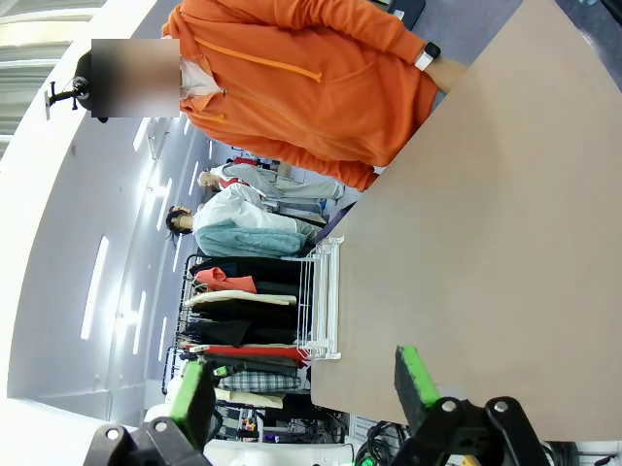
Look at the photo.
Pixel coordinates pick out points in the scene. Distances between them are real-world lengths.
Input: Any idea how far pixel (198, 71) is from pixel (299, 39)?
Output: Around 203 millimeters.
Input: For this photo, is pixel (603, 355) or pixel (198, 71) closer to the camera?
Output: Pixel (603, 355).
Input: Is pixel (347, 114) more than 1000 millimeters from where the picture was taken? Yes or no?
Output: No.
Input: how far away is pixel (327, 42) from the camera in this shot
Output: Around 595 millimeters.
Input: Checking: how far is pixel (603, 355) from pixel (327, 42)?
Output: Around 652 millimeters.
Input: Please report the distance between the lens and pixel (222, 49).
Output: Around 575 millimeters.
